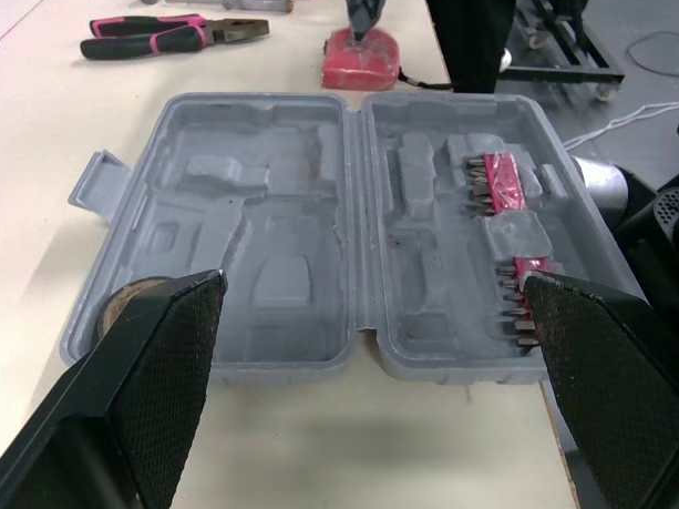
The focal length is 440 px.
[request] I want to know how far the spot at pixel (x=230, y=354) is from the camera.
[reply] Estimated at 18.6 cm.
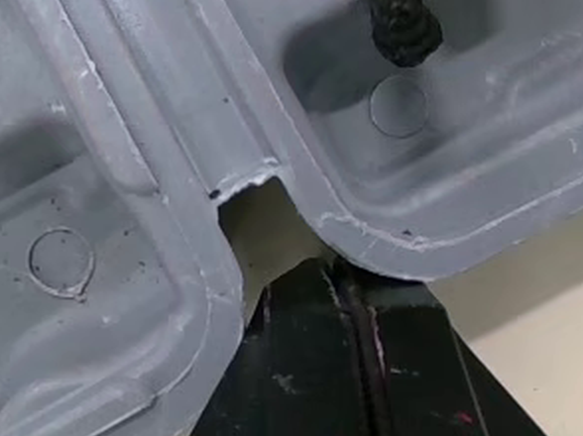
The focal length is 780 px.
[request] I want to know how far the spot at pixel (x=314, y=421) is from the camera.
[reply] Estimated at 6.4 cm.
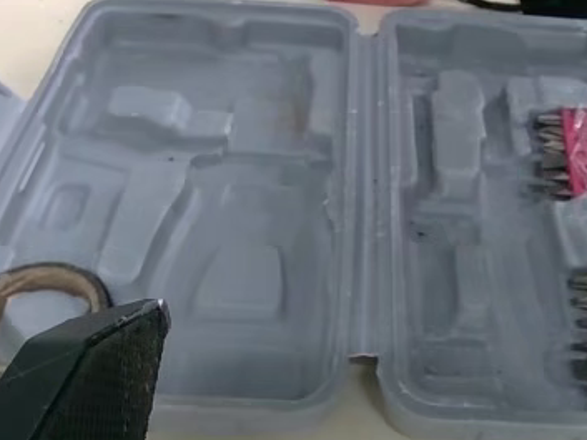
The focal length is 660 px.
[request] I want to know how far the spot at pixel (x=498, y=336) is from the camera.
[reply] Estimated at 19.5 cm.
